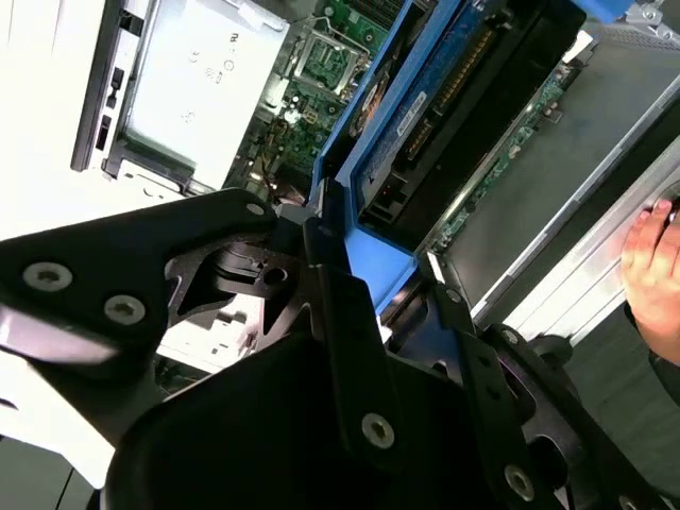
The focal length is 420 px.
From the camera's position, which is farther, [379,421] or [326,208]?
[326,208]

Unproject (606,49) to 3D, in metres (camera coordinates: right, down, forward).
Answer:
(0.247, -0.188, 0.384)

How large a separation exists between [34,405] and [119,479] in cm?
2.7

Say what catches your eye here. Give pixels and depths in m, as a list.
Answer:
- disk (459, 117): 0.122 m

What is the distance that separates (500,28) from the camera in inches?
4.38

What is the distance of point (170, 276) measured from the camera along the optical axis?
0.284 feet

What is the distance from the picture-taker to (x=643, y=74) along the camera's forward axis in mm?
318

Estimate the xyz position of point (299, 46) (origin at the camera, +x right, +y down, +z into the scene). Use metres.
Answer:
(-0.035, -0.182, 0.368)

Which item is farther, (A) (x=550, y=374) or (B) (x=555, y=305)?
(B) (x=555, y=305)

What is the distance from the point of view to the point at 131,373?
0.067 m

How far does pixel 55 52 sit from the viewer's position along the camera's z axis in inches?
10.18

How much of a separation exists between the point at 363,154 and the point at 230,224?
73 mm

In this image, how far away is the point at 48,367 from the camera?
0.212ft

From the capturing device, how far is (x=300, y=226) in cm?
12.1

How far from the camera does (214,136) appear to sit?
29.8 cm

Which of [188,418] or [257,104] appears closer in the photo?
[188,418]

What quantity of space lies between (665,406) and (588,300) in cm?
157.4

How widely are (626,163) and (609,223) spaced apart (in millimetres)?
251
